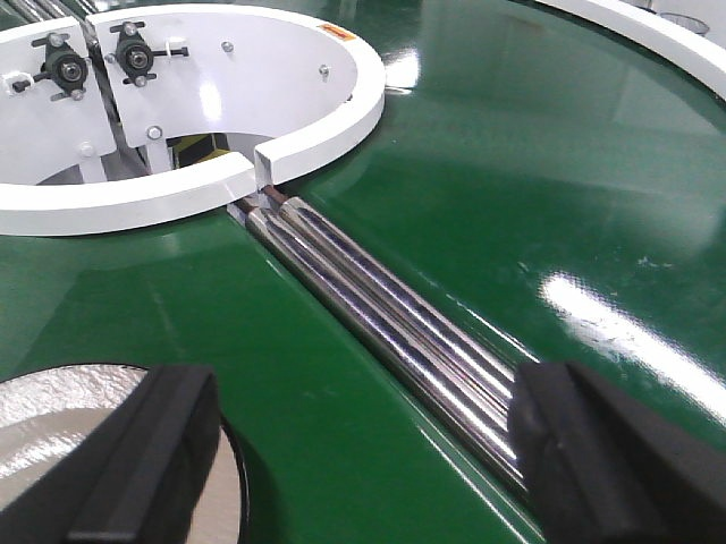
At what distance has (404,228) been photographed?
57.3 cm

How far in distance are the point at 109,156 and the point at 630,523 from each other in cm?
108.4

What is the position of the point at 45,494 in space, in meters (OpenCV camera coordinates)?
(-0.044, 0.034, 0.079)

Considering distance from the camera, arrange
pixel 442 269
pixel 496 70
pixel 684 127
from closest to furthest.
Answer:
pixel 442 269
pixel 684 127
pixel 496 70

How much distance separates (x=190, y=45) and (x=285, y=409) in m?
0.769

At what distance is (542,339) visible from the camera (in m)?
0.463

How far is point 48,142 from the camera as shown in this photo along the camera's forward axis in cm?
90.9

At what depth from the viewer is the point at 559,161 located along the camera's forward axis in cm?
67.8

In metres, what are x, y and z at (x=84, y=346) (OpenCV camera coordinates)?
(-0.217, 0.072, 0.440)

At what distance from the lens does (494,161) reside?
67.5cm

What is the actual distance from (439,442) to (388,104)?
0.522 metres

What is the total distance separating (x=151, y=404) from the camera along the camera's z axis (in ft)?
0.329

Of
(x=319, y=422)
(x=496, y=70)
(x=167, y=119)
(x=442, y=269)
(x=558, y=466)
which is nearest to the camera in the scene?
(x=558, y=466)

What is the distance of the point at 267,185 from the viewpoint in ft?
1.982

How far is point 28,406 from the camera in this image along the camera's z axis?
35.2 centimetres

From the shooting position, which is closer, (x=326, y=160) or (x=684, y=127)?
(x=326, y=160)

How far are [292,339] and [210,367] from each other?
0.343m

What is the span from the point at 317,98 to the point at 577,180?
46.4cm

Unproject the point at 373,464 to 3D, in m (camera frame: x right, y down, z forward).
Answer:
(0.008, 0.139, 0.372)

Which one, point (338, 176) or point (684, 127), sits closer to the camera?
point (338, 176)

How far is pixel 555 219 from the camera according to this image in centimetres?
58.9

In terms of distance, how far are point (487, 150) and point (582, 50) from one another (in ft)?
1.300
